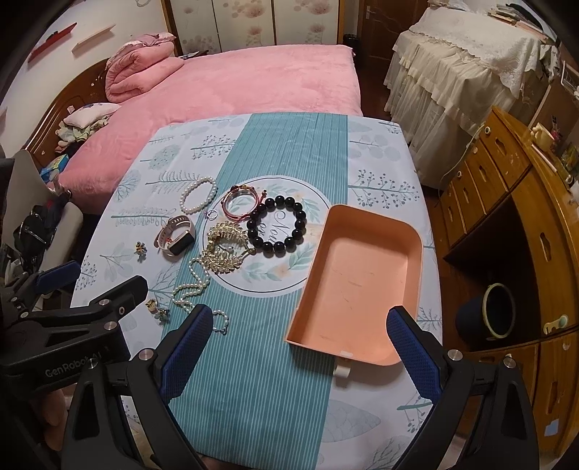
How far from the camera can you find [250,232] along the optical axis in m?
0.306

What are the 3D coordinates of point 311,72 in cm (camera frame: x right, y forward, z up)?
(6.4, 89.1, 92.3)

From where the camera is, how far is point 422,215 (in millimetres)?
326

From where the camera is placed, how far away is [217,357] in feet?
0.793

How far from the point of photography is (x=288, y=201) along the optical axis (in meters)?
0.330

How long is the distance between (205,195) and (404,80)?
173.9 centimetres

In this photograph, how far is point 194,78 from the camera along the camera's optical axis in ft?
3.357

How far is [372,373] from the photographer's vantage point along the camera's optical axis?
228 mm

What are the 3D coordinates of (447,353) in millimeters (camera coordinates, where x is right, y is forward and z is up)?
(59, 67, -42)

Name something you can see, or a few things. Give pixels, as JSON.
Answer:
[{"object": "black bead bracelet", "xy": [276, 225]}]

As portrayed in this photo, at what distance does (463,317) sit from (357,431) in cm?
93.4

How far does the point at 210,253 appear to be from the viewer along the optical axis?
29.9 centimetres

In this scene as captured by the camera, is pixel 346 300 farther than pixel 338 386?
Yes

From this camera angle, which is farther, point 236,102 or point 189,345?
point 236,102

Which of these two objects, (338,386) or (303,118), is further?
(303,118)

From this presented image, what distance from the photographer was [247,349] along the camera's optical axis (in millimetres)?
247

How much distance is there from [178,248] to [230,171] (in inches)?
6.79

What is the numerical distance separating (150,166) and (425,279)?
23.54 inches
